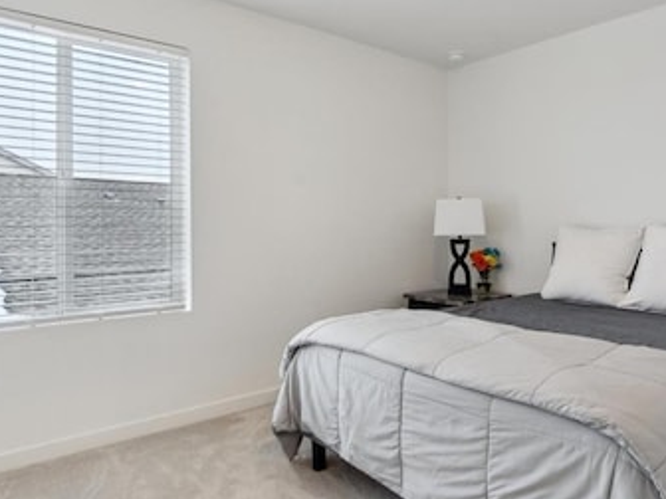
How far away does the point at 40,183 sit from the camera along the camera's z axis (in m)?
2.53

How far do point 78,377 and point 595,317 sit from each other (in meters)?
2.52

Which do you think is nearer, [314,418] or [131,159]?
[314,418]

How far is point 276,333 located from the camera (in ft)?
10.8

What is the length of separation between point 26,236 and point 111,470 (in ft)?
3.73

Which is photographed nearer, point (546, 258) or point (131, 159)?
point (131, 159)

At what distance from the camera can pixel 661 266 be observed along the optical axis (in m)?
2.54

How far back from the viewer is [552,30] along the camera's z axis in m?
3.28

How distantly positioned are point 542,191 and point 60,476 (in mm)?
3225

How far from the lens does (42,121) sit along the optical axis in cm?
252

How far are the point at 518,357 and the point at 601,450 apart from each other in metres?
0.44

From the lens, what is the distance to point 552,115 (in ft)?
11.3

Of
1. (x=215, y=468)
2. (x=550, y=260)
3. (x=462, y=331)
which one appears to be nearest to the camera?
(x=462, y=331)

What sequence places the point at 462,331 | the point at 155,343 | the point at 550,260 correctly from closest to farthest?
the point at 462,331 < the point at 155,343 < the point at 550,260

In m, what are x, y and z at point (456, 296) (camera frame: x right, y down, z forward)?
(0.88, 0.32, 3.57)

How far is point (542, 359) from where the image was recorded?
163 cm

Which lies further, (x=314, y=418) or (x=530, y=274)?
(x=530, y=274)

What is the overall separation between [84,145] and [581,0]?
283 cm

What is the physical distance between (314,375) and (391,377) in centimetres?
49

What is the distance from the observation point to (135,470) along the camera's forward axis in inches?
95.8

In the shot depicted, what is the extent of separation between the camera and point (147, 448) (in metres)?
2.66

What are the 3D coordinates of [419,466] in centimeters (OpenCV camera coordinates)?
(29, 71, 171)

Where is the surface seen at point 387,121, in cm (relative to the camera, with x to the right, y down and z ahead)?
(42, -96, 380)
